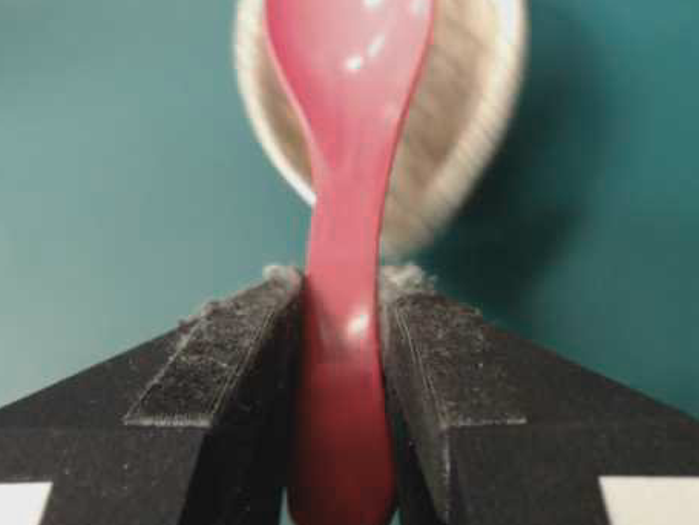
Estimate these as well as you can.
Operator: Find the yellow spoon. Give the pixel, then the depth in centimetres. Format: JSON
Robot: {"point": null, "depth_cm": null}
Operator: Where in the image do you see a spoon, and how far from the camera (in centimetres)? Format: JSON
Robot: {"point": [347, 149], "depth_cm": 16.7}
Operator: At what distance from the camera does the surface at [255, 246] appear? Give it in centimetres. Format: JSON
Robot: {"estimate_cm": 23.5}
